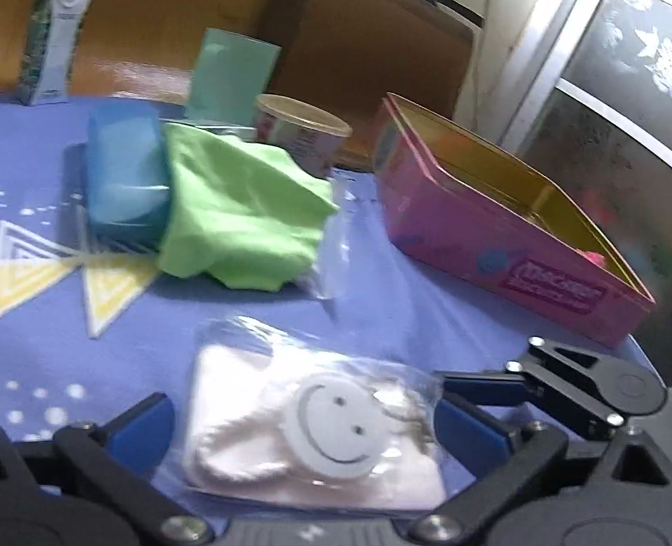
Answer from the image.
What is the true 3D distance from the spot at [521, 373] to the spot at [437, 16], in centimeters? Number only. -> 55.9
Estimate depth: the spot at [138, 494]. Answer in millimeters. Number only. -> 63
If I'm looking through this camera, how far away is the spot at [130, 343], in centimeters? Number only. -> 15.7
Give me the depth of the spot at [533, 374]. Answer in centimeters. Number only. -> 19.9
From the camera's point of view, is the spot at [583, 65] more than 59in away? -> no
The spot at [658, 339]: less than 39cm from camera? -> no
